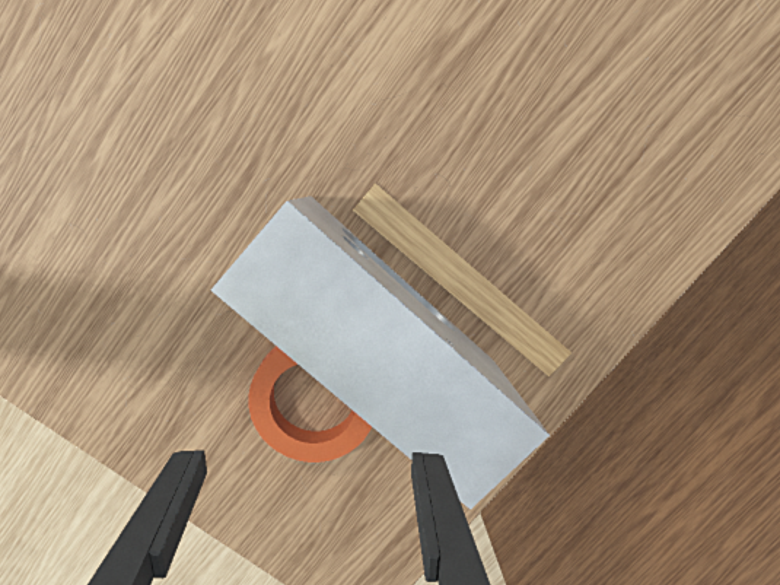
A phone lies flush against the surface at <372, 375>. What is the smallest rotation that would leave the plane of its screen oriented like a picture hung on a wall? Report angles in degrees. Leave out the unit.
90

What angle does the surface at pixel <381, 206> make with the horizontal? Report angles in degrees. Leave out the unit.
0

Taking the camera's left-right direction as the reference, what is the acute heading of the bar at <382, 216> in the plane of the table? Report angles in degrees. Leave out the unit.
41

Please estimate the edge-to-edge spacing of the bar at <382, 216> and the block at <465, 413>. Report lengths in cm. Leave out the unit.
1.5

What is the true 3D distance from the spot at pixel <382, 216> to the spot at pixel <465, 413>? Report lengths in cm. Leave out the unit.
18.7

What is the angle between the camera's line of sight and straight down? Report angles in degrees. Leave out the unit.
12

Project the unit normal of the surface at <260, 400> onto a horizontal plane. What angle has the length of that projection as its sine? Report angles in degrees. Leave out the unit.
0

